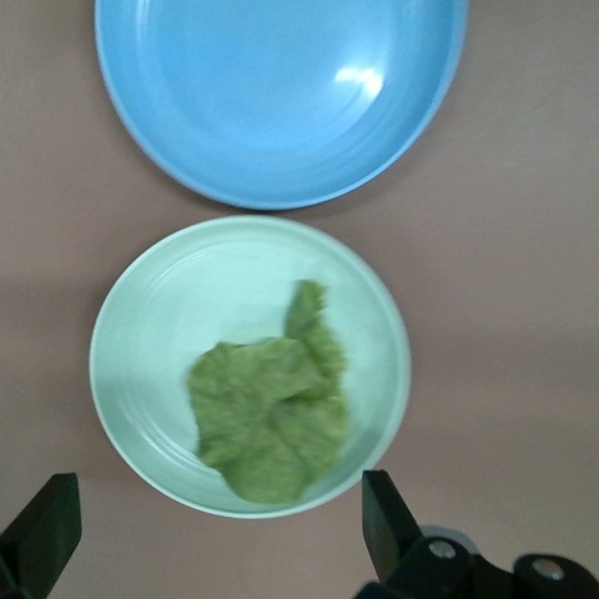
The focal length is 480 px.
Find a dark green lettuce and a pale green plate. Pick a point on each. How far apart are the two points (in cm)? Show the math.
Dark green lettuce: at (271, 412), depth ≈ 32.3 cm
Pale green plate: at (151, 348), depth ≈ 33.3 cm
Difference across the image ≈ 9.2 cm
Depth difference = 33.3 - 32.3 = 1.0 cm
Straight-line distance = √(difference across the image² + depth difference²) = √(9.2² + 1.0²) = 9.3 cm
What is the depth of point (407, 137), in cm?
28.3
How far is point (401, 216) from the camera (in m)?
0.312
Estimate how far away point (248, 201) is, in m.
0.297
